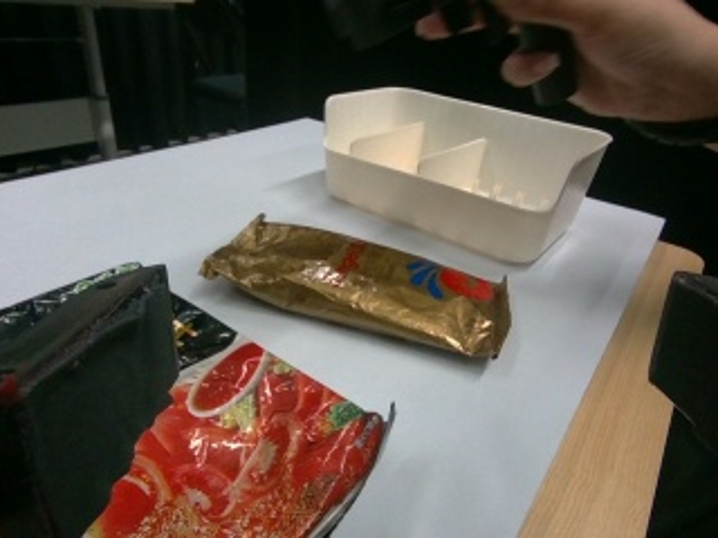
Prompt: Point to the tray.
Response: (476, 214)

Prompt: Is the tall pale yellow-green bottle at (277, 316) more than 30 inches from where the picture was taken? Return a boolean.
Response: Not in frame.

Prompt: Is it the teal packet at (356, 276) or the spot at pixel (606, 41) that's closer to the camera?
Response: No teal packet in view.

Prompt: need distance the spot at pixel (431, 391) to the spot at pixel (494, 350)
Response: Roughly 1.8 inches.

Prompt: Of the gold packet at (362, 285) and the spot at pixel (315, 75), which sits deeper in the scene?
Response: The spot at pixel (315, 75).

